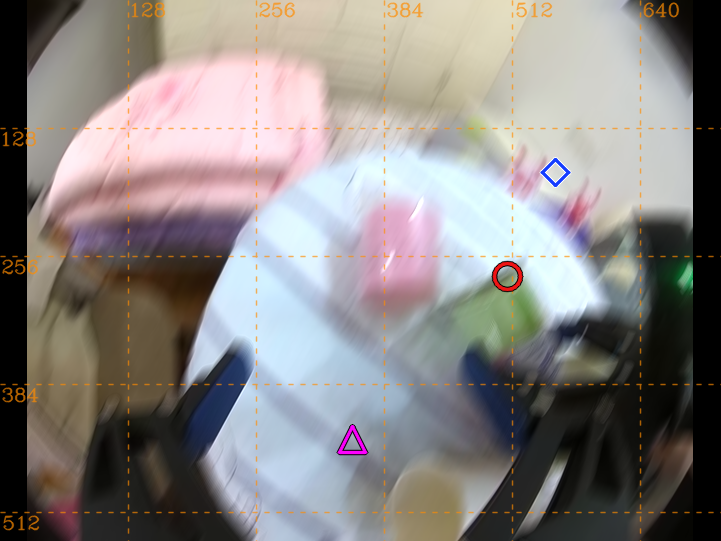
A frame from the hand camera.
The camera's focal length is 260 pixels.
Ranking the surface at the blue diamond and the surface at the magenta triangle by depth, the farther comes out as the surface at the blue diamond.
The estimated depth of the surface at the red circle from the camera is 0.136 m.
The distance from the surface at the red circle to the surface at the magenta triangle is 0.141 m.
